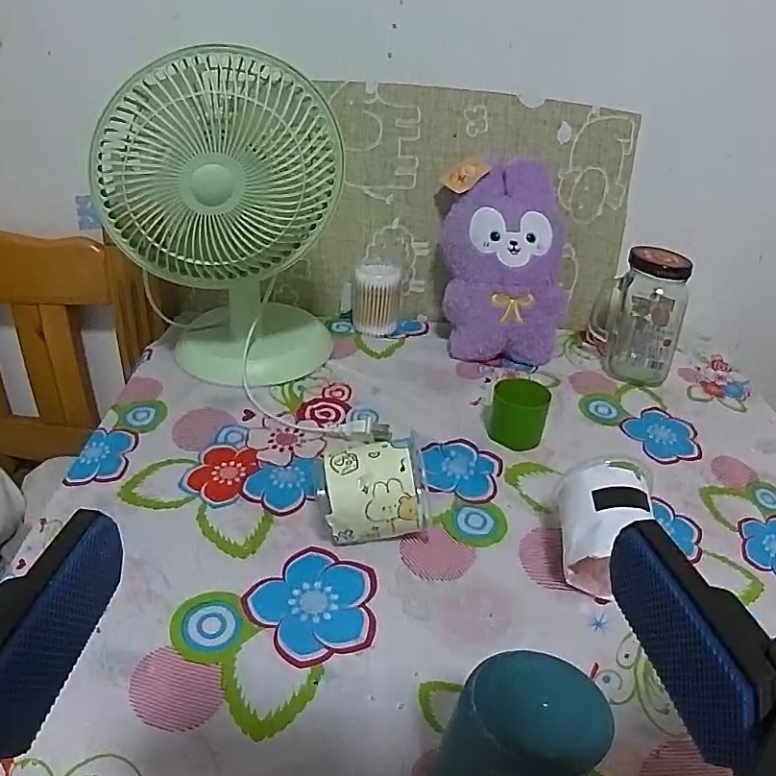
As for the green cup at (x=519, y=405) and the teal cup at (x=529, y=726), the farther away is the green cup.
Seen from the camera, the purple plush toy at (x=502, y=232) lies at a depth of 61.0cm.
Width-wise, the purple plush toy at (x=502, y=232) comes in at 12.5cm.
